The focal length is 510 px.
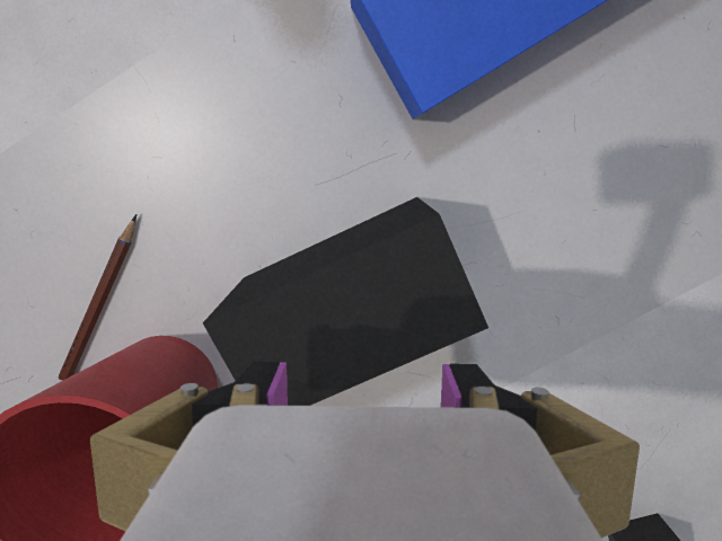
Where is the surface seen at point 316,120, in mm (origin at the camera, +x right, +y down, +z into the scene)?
(-23, -77, 257)

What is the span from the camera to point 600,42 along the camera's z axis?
25.0cm

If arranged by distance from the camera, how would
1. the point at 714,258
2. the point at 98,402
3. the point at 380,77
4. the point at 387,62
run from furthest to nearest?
1. the point at 714,258
2. the point at 380,77
3. the point at 387,62
4. the point at 98,402

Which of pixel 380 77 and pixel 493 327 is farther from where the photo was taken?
pixel 493 327

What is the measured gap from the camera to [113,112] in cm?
25.6

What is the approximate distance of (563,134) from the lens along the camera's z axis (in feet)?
0.852

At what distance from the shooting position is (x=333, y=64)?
0.251 meters

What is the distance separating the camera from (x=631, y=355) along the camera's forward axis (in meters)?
0.289

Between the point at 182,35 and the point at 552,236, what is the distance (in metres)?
0.215

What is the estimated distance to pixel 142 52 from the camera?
0.250 m

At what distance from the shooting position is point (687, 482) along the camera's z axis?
308 mm

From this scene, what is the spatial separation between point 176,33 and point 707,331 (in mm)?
326

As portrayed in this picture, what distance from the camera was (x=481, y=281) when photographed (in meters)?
0.277

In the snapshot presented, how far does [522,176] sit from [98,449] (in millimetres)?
226

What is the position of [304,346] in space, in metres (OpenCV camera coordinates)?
(-0.023, 0.031, 0.205)

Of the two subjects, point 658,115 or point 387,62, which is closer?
point 387,62

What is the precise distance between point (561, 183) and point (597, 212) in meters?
0.026

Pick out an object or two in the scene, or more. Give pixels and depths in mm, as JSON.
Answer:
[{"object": "pencil", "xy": [97, 302], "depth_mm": 272}, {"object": "cup", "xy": [62, 433], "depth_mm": 243}, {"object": "block", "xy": [351, 306], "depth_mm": 201}]
